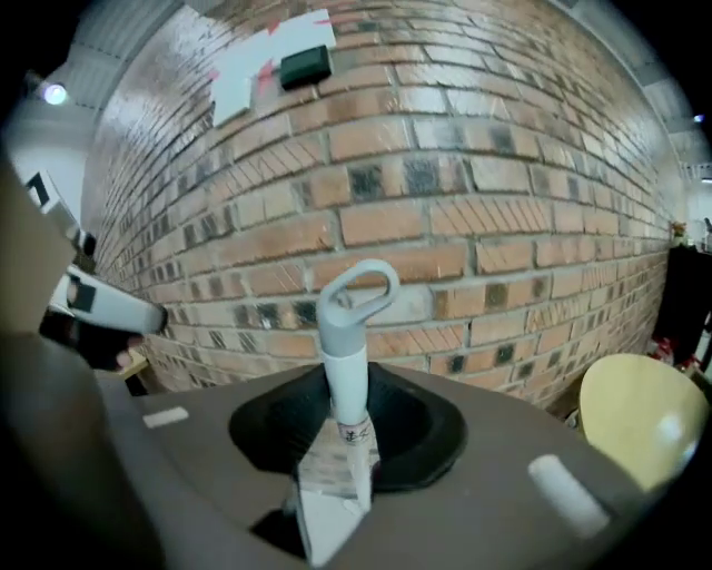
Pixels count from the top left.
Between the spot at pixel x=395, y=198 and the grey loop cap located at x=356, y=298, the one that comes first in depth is the spot at pixel x=395, y=198.
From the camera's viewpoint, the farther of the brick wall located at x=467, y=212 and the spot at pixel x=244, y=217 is the spot at pixel x=244, y=217.
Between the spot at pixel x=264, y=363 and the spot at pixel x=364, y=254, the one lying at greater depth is the spot at pixel x=264, y=363.
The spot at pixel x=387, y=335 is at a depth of 10.2in.
